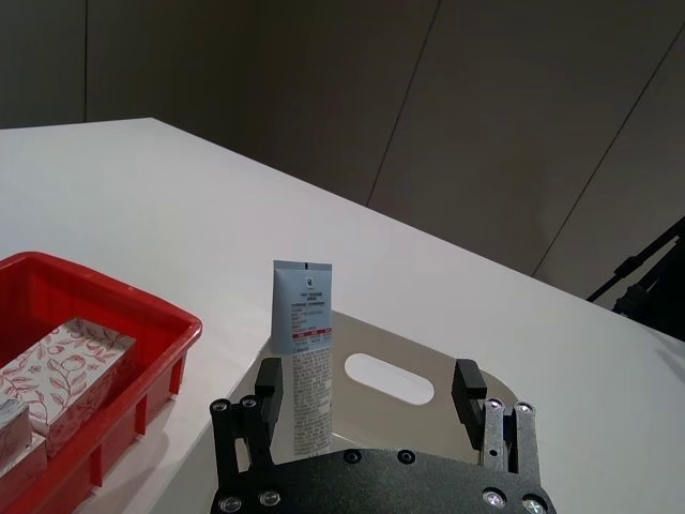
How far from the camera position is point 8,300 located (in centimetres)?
35.2

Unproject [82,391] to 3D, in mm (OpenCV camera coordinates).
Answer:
(-188, 95, 300)

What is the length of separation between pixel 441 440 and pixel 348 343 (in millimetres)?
122

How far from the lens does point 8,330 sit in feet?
1.174

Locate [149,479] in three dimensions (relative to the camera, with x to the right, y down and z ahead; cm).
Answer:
(-14.4, 16.2, 30.7)

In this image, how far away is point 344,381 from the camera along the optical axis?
38.7cm

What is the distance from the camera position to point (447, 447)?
37.5 cm

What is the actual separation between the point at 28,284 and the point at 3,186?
347 millimetres

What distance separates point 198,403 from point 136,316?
9.9 cm

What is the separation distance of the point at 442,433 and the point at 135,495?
0.818 feet

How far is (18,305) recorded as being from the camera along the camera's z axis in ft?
1.181

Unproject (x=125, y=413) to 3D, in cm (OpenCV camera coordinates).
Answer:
(-14.2, 10.0, 27.1)

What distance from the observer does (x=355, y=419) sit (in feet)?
1.302

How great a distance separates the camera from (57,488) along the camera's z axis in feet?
0.732

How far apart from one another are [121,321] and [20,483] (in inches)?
5.29

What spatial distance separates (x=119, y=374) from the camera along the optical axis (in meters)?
0.344

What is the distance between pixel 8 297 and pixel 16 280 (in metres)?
0.015

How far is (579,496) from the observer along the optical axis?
445 mm
